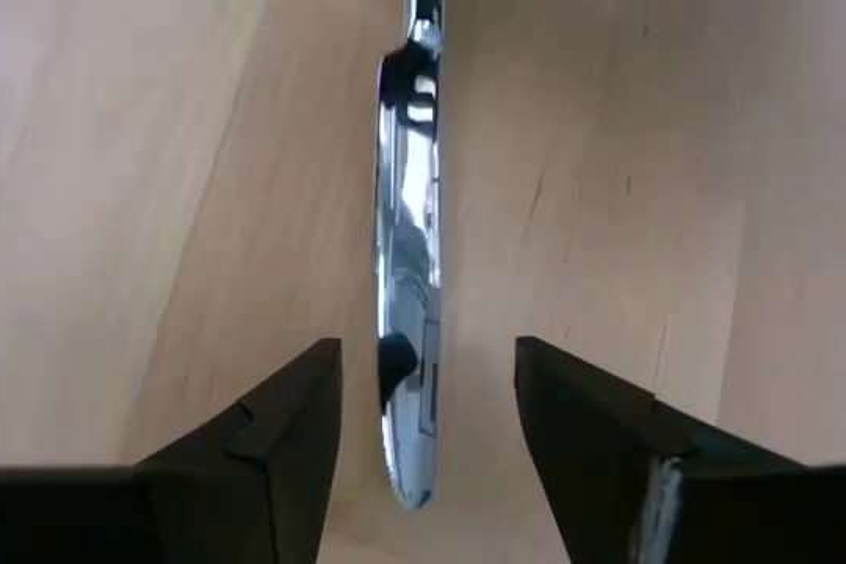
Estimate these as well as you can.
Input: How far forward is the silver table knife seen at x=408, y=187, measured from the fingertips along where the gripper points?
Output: 0.019 meters
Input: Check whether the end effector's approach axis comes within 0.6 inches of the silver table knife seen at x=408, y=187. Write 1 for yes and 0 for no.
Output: 0
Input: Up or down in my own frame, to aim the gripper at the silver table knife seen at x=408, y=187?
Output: up
